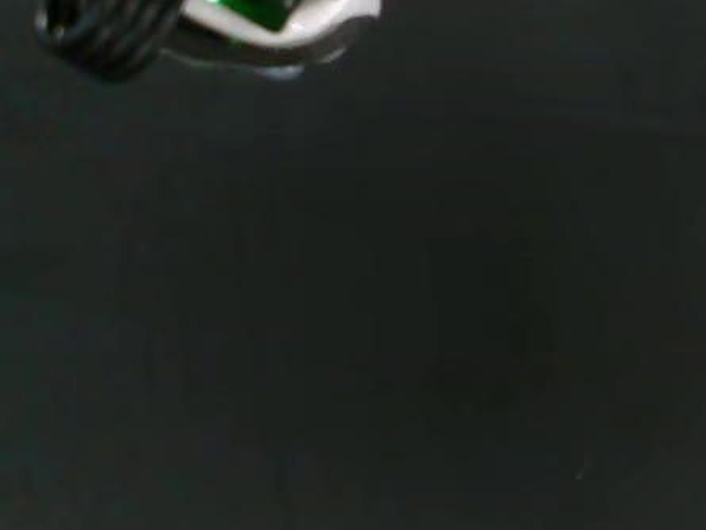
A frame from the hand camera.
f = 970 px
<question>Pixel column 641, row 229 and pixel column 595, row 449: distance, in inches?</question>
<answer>Roughly 6.4 inches.</answer>
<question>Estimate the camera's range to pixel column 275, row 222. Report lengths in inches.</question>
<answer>Roughly 17.2 inches.</answer>
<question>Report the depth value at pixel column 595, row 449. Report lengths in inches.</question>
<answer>Roughly 15.1 inches.</answer>
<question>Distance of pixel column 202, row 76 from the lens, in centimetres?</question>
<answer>Roughly 50.5 centimetres.</answer>
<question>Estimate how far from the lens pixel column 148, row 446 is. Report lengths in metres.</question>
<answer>Roughly 0.336 metres.</answer>
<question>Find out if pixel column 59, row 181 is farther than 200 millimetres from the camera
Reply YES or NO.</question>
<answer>YES.</answer>
